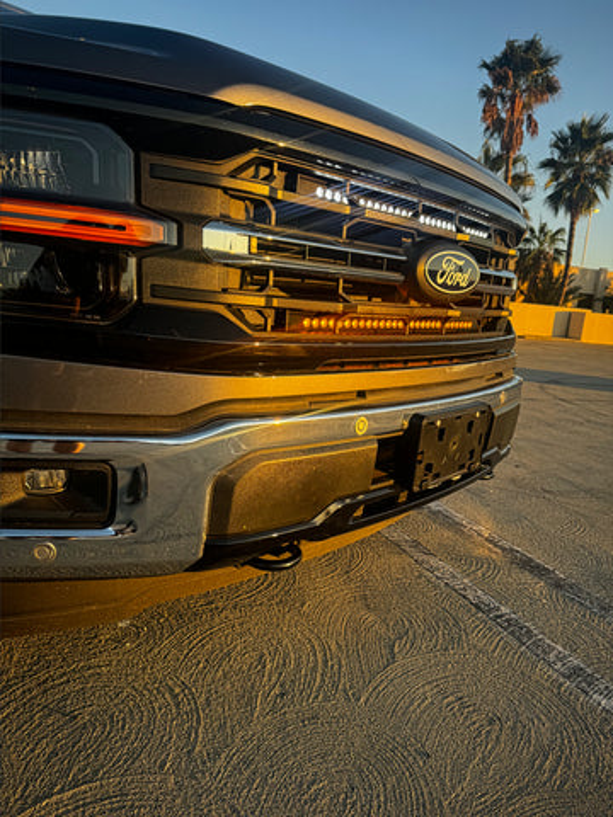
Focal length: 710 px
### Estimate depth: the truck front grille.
1.74 m.

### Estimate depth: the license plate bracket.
2.04 m.

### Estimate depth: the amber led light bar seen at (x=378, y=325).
1.95 m.

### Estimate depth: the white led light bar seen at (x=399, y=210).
1.94 m.

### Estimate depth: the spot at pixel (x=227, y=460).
1.58 m.

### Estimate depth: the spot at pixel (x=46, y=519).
1.50 m.

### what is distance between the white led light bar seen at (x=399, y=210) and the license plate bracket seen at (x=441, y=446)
0.68 m.

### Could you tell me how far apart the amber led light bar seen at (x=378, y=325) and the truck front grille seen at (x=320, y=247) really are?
0.32 m.

